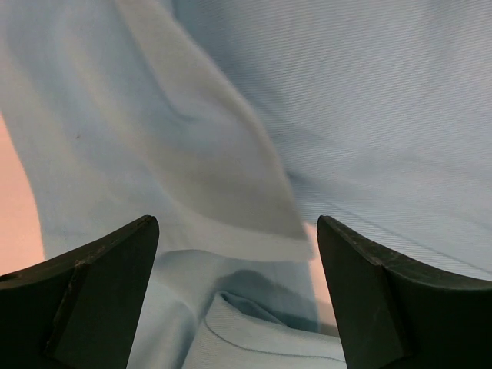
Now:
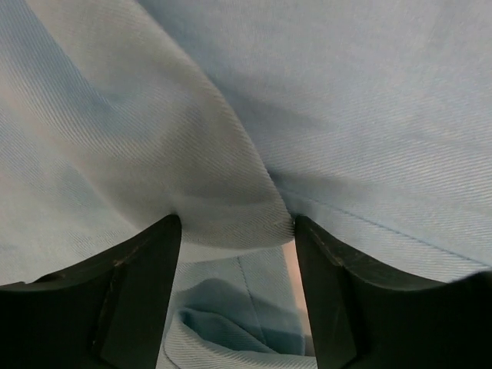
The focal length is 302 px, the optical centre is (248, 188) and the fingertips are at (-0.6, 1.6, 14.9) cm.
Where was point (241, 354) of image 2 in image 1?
[275, 326]
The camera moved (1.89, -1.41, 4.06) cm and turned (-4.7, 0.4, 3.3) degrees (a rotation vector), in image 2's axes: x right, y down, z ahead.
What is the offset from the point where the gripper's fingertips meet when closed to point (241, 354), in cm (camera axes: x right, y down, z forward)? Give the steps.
Match in image 1: (275, 326)
Lens distortion: small
Corrected for the turn = (275, 326) rotated by (4.7, -0.4, -3.3) degrees = (279, 295)
Shift in y = 295 - 354 = -59 px
Pixels from centre = 295 - 188 = 107 px
Depth = (focal length * move down - pixels from centre * move ahead) / shift = (302 * (-1.41) - 107 * 4.06) / (-59) = (-425.82 - 434.42) / (-59) = -860.24 / (-59) = 14.6 cm
Right of the camera = (x - centre x) * depth / focal length = (241 - 248) * 14.6 / 302 = -0.3 cm
Down from the camera = (y - centre y) * depth / focal length = (354 - 188) * 14.6 / 302 = 8.0 cm
Offset = (right, down, depth) - fingertips = (-0.3, 8.0, 14.6) - (-0.6, 1.6, 14.9) = (0.3, 6.4, -0.3) cm
Between the fingers? no
